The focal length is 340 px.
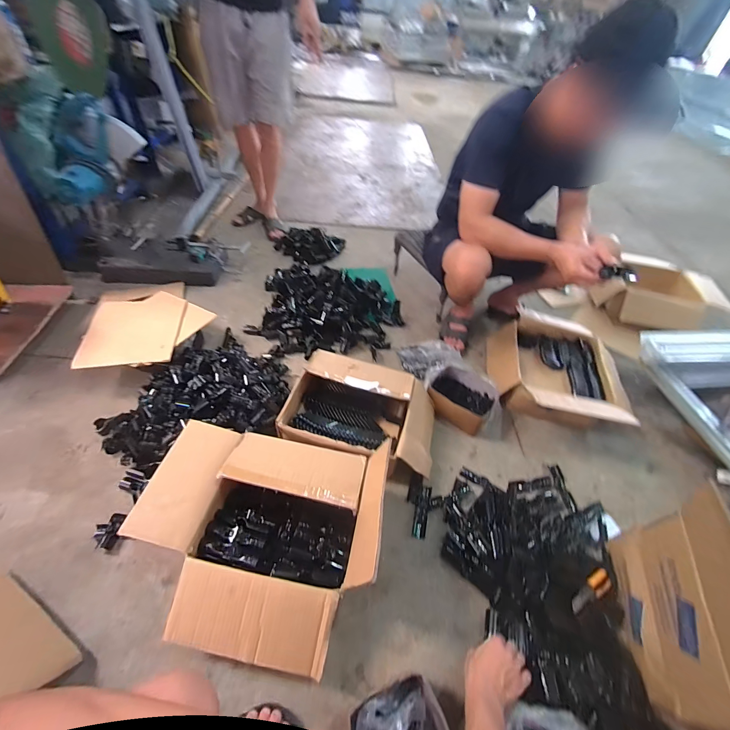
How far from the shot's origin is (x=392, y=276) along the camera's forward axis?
1.577m

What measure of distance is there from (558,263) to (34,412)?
149.7 centimetres

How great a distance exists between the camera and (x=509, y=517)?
32.64 inches

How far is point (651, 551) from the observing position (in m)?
0.716

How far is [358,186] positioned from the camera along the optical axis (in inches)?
89.44

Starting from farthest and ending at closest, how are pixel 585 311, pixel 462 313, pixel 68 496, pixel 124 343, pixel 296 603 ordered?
pixel 585 311 → pixel 462 313 → pixel 124 343 → pixel 68 496 → pixel 296 603

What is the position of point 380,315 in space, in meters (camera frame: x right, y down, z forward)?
(0.063, -0.201, 1.371)

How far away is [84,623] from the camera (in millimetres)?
669

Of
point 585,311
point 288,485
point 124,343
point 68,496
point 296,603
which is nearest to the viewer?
point 296,603

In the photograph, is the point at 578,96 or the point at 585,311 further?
the point at 585,311

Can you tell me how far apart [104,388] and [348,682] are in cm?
100.2

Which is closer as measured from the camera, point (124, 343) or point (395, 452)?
point (395, 452)

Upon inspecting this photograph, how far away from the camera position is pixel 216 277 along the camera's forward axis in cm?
138.0

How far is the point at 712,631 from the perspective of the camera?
547 millimetres

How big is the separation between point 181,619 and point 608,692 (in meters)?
0.821

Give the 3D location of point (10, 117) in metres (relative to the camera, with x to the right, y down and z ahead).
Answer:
(-1.215, -0.847, 1.151)

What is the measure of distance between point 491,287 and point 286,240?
3.259 ft

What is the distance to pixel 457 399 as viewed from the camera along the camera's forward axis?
1099 millimetres

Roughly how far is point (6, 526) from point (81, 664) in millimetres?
373

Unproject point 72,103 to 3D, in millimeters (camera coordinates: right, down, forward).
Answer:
(-914, -815, 1048)

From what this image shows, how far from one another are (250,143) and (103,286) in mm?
908

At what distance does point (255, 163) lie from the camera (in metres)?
1.612

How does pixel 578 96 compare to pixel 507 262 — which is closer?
pixel 578 96
